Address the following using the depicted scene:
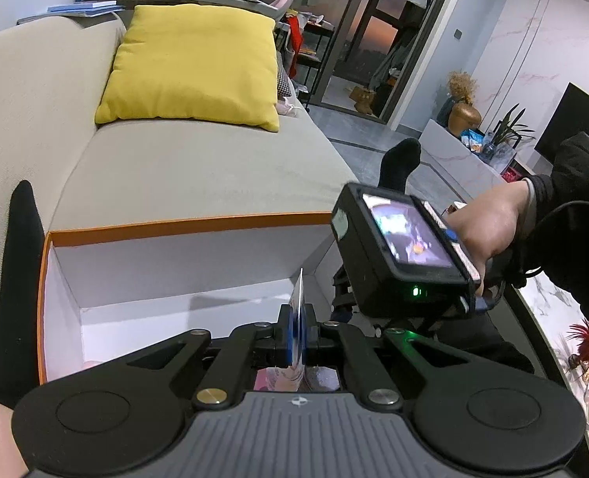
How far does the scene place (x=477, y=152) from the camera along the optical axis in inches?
75.72

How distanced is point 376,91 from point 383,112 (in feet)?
1.385

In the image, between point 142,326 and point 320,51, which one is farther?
point 320,51

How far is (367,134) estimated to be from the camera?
2.220 meters

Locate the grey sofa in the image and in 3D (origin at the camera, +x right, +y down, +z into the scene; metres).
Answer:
[203,168], at (-0.161, -0.125, 0.486)

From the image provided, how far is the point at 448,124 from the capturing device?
217.1 centimetres

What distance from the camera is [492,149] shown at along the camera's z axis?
72.03 inches

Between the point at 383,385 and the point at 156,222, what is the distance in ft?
0.652

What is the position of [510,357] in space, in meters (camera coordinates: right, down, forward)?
(0.246, 0.133, 0.241)

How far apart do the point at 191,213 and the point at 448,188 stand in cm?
205.8

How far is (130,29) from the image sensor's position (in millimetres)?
560

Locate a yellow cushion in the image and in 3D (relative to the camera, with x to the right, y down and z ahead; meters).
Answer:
(191, 62), at (-0.249, -0.429, 0.579)

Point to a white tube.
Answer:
(298, 293)

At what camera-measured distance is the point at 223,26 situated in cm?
61.1

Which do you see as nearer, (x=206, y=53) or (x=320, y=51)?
(x=206, y=53)

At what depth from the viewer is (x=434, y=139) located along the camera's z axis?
227.6 centimetres

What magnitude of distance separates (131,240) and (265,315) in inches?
6.57

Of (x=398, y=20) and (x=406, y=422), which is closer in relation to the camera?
(x=406, y=422)

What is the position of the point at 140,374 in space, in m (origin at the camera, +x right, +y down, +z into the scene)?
(-0.040, 0.035, 0.062)

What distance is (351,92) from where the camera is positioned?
3023 mm
